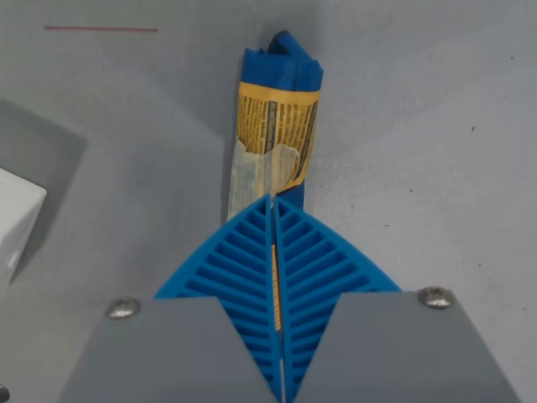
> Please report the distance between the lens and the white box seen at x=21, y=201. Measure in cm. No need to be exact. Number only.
22
